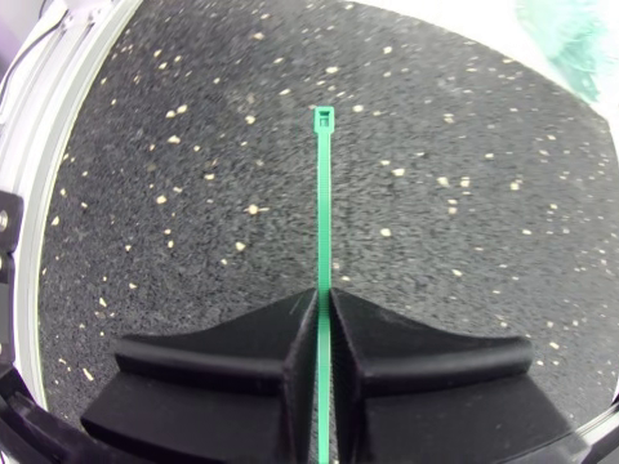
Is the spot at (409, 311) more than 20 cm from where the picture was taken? no
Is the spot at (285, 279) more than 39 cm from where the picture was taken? no
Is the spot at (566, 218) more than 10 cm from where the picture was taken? yes
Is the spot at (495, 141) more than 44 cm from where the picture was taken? no
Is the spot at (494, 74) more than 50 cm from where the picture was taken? no
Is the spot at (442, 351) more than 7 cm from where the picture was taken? no
